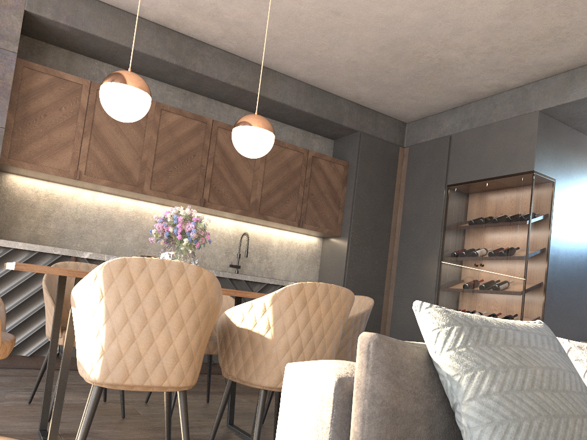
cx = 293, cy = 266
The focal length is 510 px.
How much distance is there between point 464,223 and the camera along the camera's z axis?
17.0 ft

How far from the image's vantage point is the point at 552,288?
4.76 meters

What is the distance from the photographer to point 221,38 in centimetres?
461

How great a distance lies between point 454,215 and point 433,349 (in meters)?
4.40

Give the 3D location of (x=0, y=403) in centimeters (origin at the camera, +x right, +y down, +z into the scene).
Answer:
(-162, 76, 280)

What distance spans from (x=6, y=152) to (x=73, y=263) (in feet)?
5.24

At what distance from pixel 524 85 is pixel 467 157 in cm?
84

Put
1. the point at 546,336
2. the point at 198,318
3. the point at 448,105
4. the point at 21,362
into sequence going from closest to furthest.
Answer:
1. the point at 546,336
2. the point at 198,318
3. the point at 21,362
4. the point at 448,105

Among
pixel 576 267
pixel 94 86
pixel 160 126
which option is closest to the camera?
pixel 94 86

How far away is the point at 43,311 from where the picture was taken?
12.9 feet

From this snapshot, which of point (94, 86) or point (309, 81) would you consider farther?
point (309, 81)

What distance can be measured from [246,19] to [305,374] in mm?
3780

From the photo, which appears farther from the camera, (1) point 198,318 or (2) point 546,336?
(1) point 198,318

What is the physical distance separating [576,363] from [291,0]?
3.40 m

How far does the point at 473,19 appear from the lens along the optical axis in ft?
12.7

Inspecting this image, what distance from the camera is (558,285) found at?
4813 millimetres

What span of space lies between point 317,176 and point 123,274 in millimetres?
4154

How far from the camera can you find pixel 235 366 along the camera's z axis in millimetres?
2092

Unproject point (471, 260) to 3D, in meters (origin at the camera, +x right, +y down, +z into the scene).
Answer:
(1.78, -0.06, 5.06)

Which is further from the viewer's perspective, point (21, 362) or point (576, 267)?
point (576, 267)

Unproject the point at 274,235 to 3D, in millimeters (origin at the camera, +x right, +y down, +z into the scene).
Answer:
(-216, -351, 5692)

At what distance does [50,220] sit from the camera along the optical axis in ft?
14.7

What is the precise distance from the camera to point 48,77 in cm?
415
